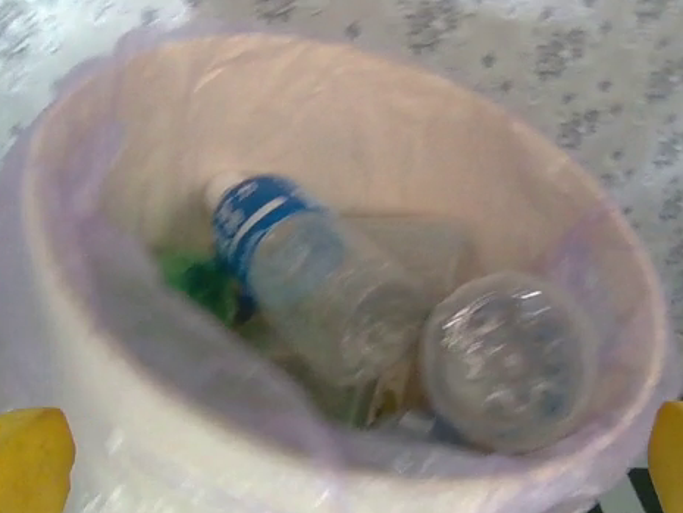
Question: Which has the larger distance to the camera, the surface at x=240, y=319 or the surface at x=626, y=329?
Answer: The surface at x=240, y=319

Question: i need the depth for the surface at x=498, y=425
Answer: 201 mm

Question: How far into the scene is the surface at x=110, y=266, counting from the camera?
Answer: 182 mm

